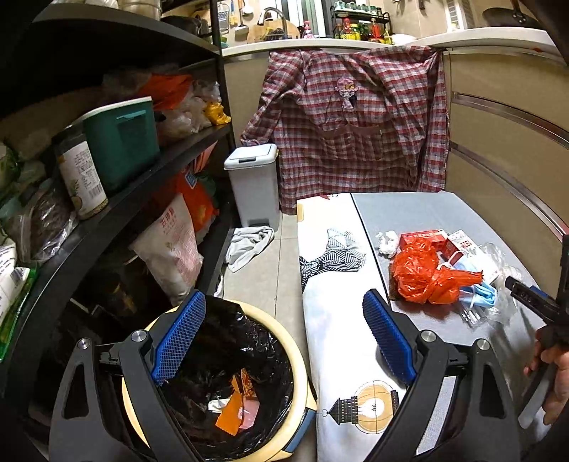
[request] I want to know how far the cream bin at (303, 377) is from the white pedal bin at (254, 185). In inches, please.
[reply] approx. 28 inches
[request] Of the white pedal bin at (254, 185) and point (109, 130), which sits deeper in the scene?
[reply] the white pedal bin at (254, 185)
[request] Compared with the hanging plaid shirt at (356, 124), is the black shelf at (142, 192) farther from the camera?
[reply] no
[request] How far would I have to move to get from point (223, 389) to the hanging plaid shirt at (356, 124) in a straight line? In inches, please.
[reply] approx. 39 inches
